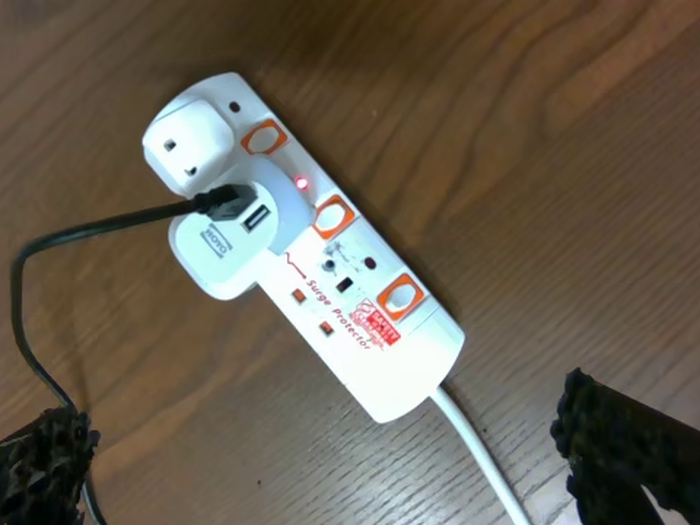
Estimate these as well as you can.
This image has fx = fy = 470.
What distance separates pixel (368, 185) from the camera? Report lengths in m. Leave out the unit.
0.271

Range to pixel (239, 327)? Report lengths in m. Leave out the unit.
0.282

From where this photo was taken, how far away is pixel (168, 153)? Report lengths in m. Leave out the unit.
0.247

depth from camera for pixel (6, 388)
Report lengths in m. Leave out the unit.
0.300

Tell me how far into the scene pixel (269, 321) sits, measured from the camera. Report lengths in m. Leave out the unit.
0.281

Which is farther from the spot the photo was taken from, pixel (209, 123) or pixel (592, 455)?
pixel (209, 123)

